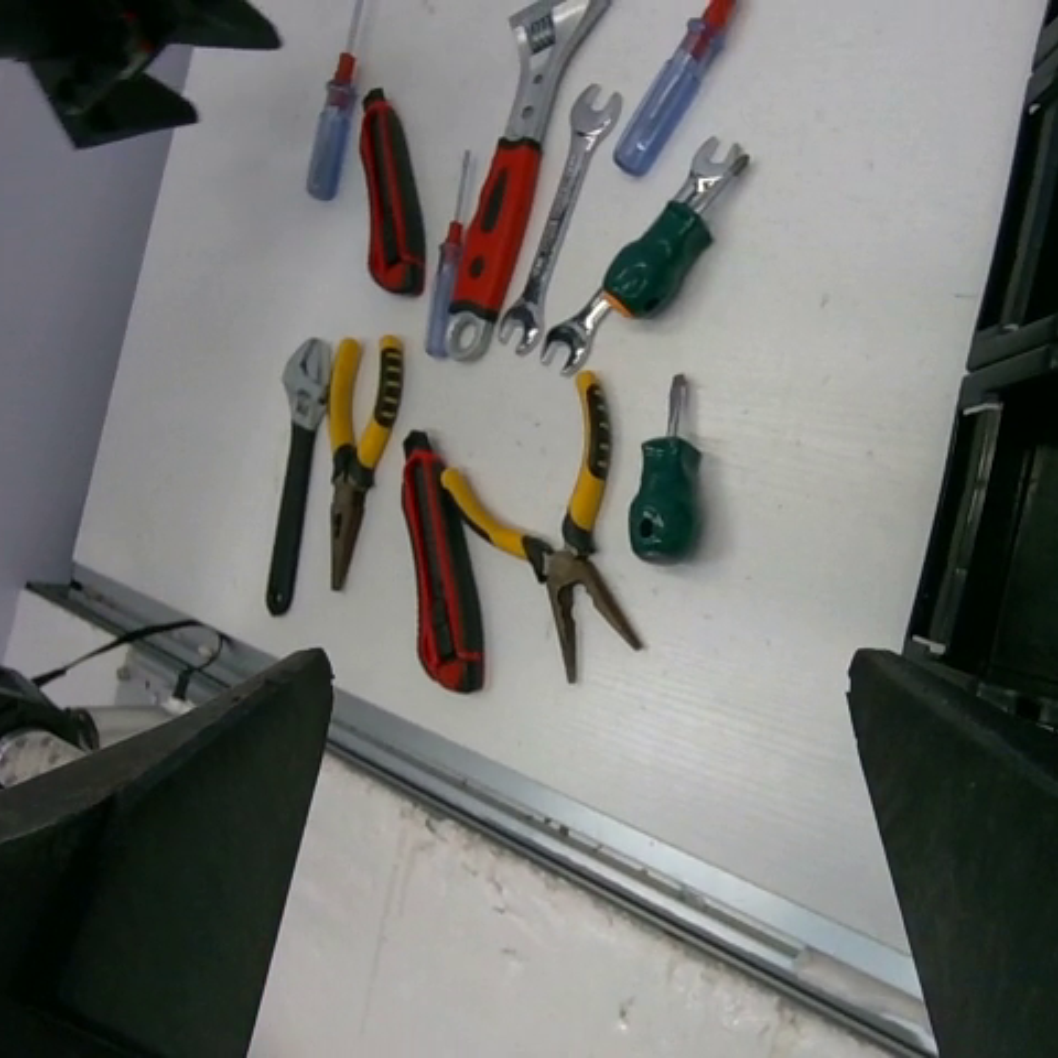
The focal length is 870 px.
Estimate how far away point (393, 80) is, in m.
0.595
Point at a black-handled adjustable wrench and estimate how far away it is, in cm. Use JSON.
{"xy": [294, 474], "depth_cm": 58.8}
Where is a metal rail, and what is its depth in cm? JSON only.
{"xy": [609, 827], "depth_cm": 43.0}
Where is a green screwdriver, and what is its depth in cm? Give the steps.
Position in the image: (664, 490)
Edge pixels: (642, 468), (699, 468)
Size in pixels = 699 - 642 = 57 px
Actual size: about 2.8 cm
Depth = focal length * actual size / size in pixels = 870 * 2.8 / 57 = 42.7 cm
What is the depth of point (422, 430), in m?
0.530
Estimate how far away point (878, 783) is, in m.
0.134
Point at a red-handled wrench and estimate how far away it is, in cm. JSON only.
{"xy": [508, 208], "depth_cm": 50.1}
